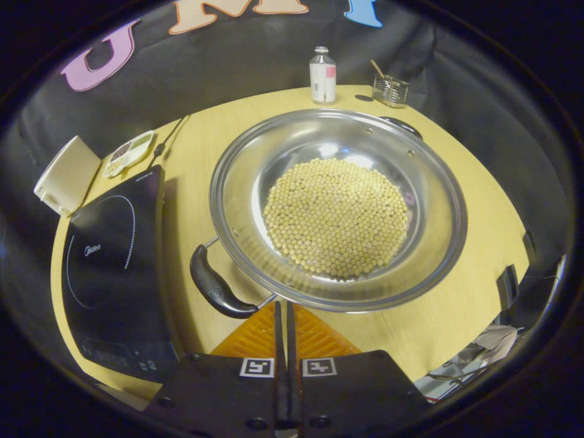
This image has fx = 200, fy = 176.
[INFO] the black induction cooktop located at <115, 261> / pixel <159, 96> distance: 51.2 centimetres.
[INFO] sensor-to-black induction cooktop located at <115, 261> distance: 15.9 centimetres.
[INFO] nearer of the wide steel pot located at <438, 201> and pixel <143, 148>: The wide steel pot located at <438, 201>.
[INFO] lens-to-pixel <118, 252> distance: 16.7 centimetres.
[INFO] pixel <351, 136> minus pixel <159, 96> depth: -8.8 centimetres.
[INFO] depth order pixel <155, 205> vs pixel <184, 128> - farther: Pixel <184, 128>.
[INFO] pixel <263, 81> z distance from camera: 43.6 centimetres.
